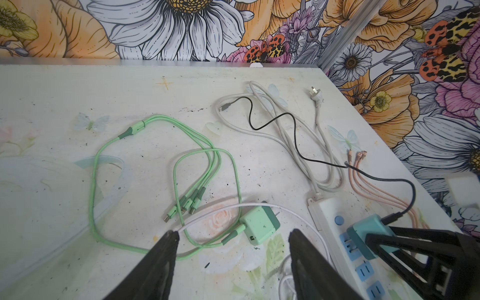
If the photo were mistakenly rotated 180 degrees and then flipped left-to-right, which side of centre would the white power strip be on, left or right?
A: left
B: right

B

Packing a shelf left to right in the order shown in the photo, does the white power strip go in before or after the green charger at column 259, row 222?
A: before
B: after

B

